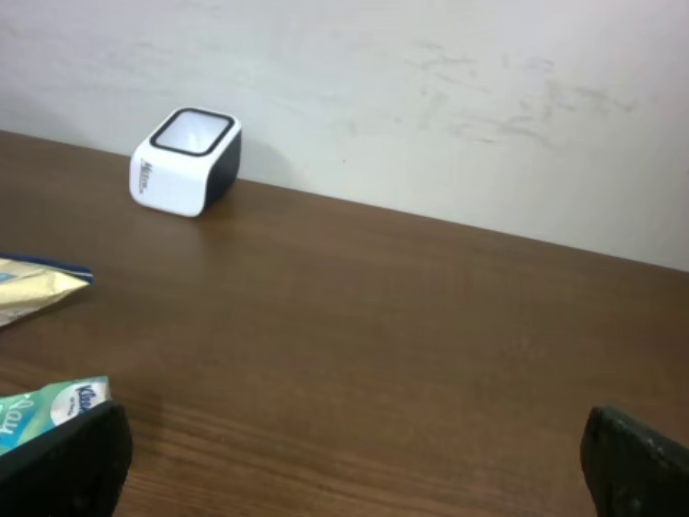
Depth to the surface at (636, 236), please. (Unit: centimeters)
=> 58.5
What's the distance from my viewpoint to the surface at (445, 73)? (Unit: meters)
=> 0.536
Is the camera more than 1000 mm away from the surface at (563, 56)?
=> Nope
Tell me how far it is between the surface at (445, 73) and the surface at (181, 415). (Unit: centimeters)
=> 45.3
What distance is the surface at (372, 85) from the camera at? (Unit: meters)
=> 0.556
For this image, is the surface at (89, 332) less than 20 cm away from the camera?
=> Nope
